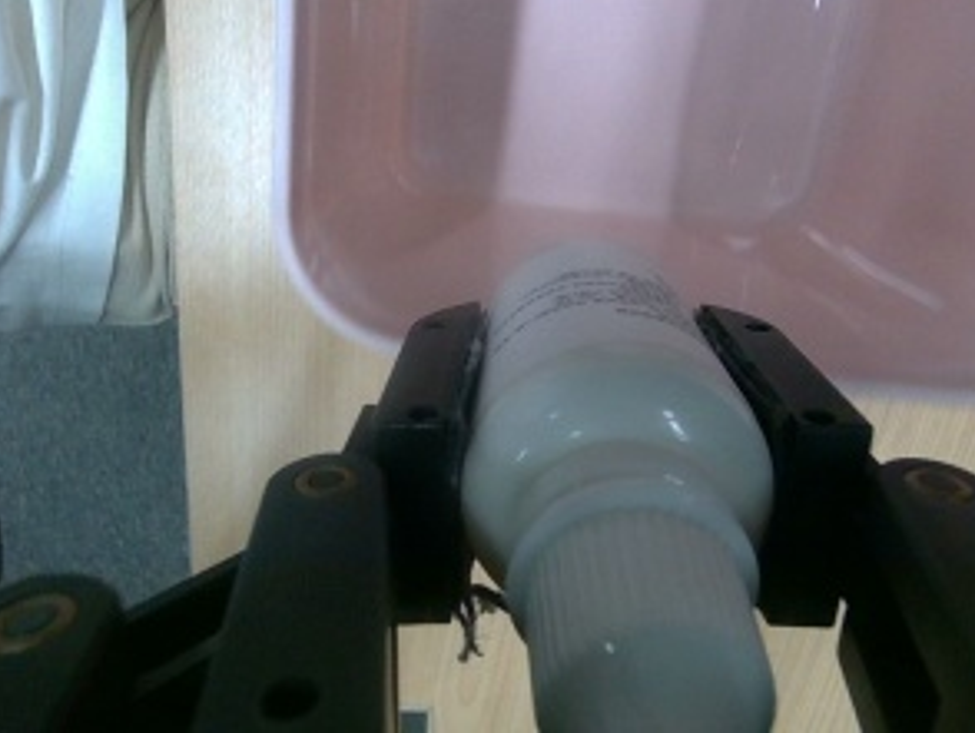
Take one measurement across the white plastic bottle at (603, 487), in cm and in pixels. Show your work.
True size ≈ 3.2 cm
Edge pixels: (465, 487), (771, 487)
Size in pixels = 771 − 465 = 306 px
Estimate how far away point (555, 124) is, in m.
0.241
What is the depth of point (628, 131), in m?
0.243
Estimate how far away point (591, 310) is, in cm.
8.6
